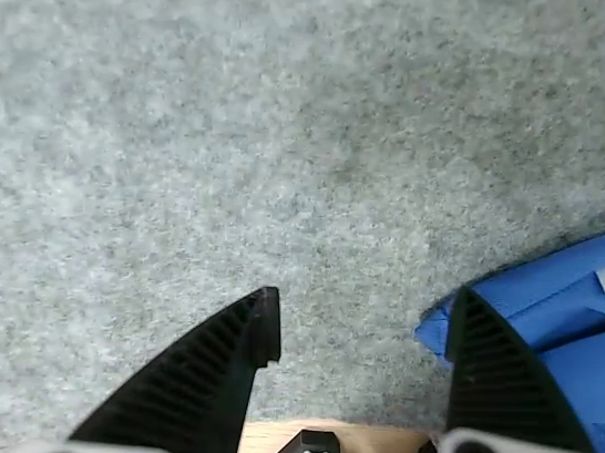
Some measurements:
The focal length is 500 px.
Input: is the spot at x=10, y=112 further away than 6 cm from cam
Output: yes
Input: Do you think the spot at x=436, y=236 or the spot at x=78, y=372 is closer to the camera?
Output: the spot at x=436, y=236
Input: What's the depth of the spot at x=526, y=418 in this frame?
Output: 8.5 cm
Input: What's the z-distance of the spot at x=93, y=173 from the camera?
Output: 14.8 cm
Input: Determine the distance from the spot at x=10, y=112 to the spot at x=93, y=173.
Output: 2.7 cm
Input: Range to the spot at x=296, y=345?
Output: 18.0 cm
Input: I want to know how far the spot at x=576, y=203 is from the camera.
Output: 15.4 cm
